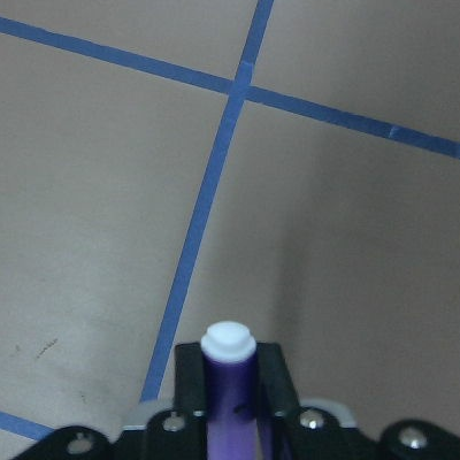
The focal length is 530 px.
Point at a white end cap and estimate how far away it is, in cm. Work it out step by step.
Position in the image: (227, 342)
Opposite edges: (200, 342), (255, 342)
Size in pixels = 255 − 200 = 55 px
Physical size ≈ 1.5 cm
Depth = focal length × physical size ÷ size in pixels = 530 × 1.5 ÷ 55 = 14.5 cm
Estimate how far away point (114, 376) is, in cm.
33.1
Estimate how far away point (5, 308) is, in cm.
33.6
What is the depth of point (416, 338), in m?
0.33
